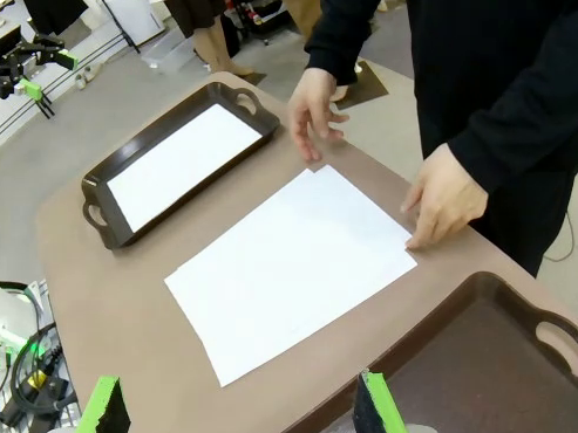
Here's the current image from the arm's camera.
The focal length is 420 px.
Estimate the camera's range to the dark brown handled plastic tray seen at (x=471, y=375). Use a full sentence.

The dark brown handled plastic tray seen at (x=471, y=375) appears at a camera distance of 0.404 meters.

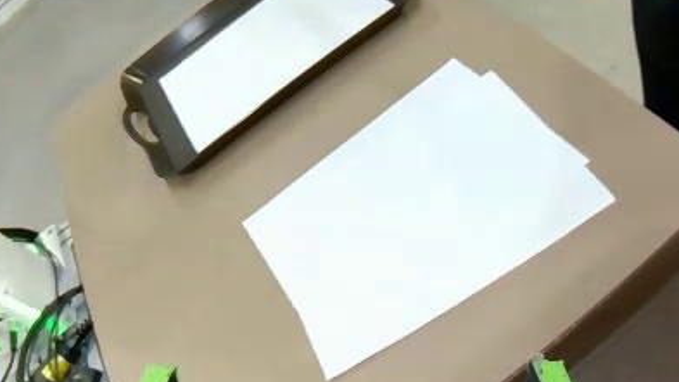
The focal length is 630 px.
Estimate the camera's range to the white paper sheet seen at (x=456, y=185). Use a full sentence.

The white paper sheet seen at (x=456, y=185) appears at a camera distance of 0.587 meters.

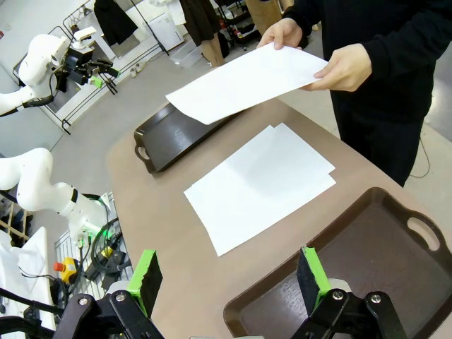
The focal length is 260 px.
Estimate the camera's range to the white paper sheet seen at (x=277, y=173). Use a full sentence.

The white paper sheet seen at (x=277, y=173) appears at a camera distance of 0.586 meters.

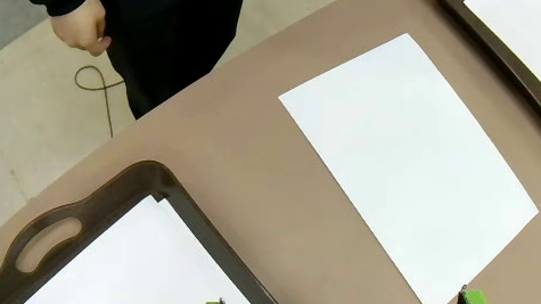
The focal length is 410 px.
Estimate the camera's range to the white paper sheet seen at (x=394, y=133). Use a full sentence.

The white paper sheet seen at (x=394, y=133) appears at a camera distance of 0.474 meters.

